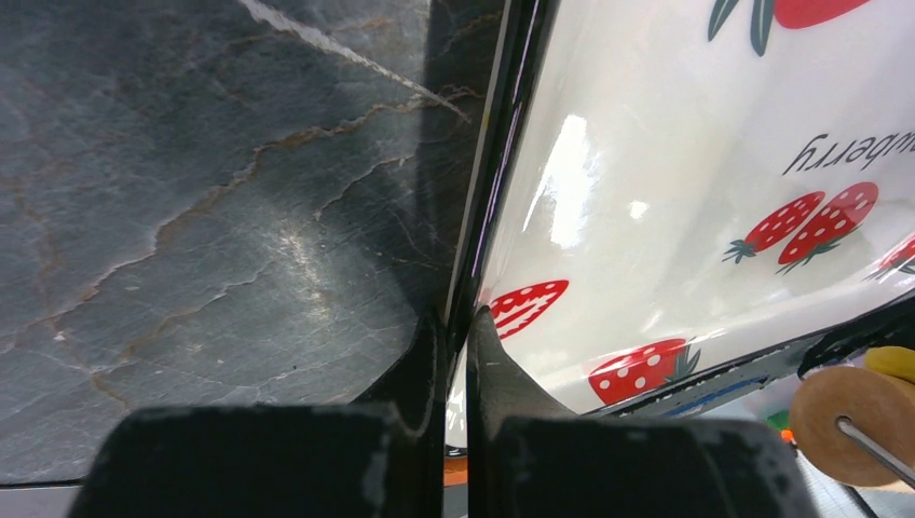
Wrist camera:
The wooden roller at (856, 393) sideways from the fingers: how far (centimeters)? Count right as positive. 13.9
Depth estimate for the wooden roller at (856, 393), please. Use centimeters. 16.3
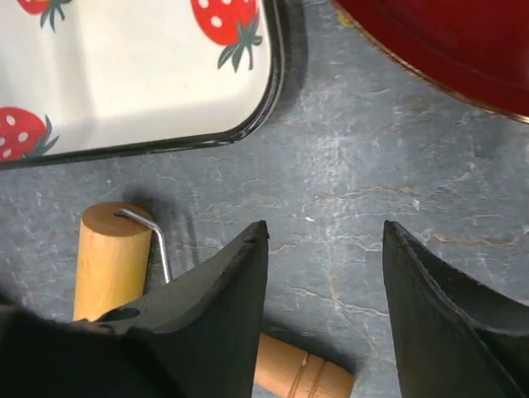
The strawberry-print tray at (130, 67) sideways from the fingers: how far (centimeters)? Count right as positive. -11.5
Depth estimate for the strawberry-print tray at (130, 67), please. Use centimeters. 25.3
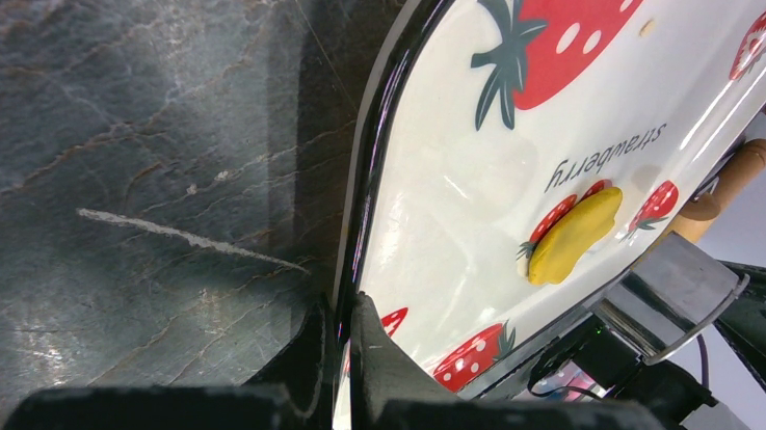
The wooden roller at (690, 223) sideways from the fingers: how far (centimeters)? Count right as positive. 29.1
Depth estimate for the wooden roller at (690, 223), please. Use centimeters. 37.7
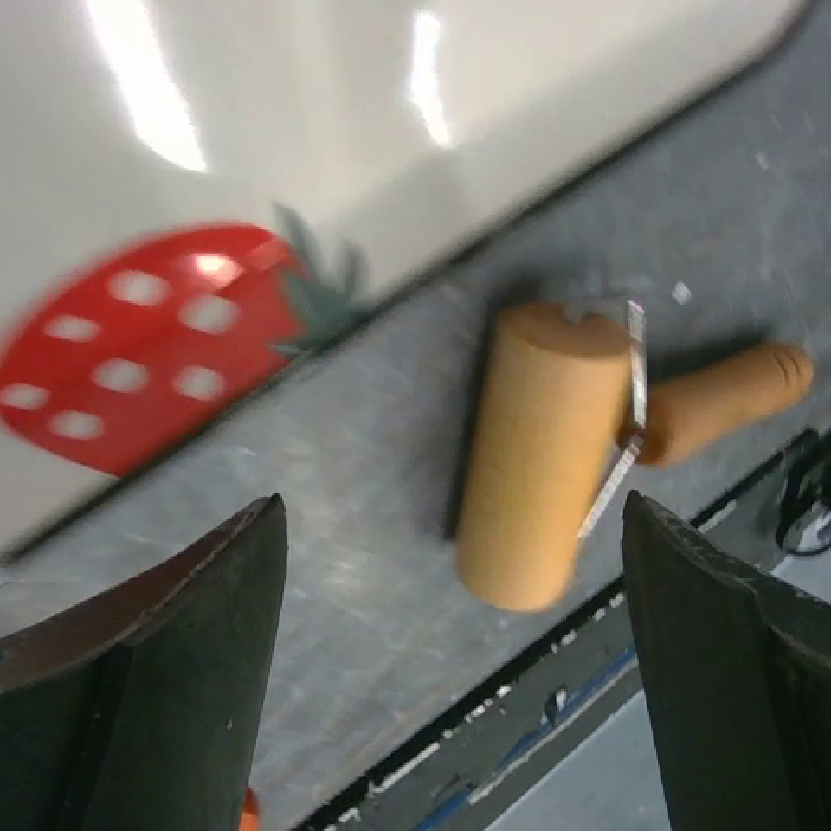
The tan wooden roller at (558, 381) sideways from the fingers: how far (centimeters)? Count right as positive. 2.7
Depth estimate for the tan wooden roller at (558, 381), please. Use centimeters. 20.5
